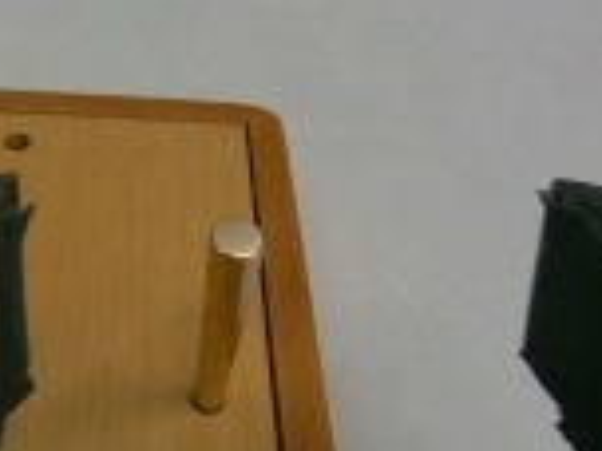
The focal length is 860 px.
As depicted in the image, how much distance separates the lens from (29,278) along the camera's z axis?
0.525 ft

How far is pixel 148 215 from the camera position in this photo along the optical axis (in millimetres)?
177

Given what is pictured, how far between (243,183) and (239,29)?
10.3 centimetres

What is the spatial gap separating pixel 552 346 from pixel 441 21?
0.22m

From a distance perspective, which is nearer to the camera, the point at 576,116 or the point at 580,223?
the point at 580,223

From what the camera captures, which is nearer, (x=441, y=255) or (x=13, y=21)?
(x=441, y=255)

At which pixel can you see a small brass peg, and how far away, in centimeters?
[223,318], 12.9 centimeters

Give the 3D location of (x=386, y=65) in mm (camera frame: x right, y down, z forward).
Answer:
(26, -50, 274)

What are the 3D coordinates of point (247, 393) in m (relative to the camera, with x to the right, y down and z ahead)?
(-0.010, 0.029, 0.150)

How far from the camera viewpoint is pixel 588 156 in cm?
25.6

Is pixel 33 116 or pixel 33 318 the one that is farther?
pixel 33 116

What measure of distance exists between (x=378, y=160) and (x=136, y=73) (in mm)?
75

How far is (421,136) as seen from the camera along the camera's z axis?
249mm

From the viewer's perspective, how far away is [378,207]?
0.22 m

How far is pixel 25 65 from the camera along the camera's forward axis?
244mm

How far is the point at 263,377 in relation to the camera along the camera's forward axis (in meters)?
0.15

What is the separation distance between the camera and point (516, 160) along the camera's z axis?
248mm

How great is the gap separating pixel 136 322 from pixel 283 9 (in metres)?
0.16
